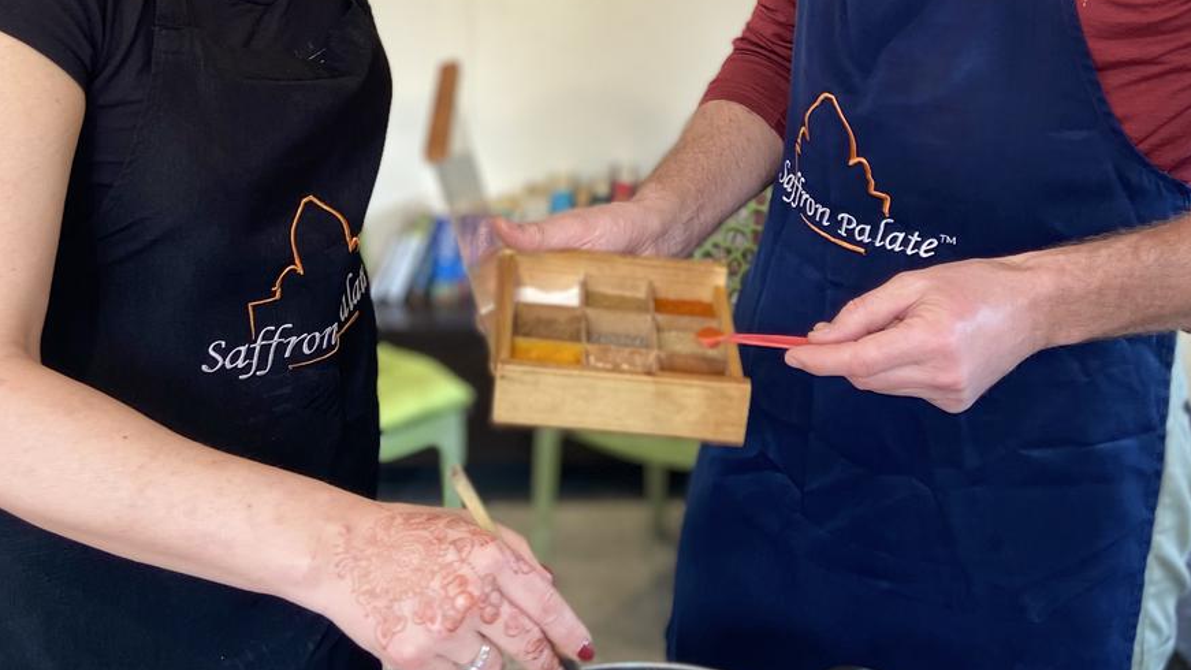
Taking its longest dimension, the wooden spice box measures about 0.18 m.
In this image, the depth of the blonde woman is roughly 1.50 m.
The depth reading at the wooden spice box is 1.56 m.
